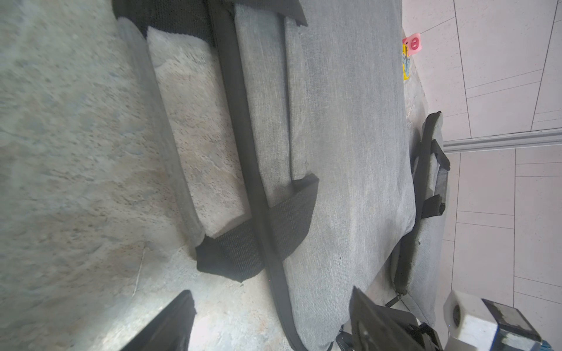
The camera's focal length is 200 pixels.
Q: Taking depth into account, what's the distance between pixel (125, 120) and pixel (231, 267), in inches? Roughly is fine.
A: 4 in
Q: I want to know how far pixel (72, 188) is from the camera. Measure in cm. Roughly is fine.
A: 9 cm
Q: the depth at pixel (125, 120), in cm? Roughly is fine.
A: 10 cm
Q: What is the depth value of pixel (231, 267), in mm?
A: 129 mm
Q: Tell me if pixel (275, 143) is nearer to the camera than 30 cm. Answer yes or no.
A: yes
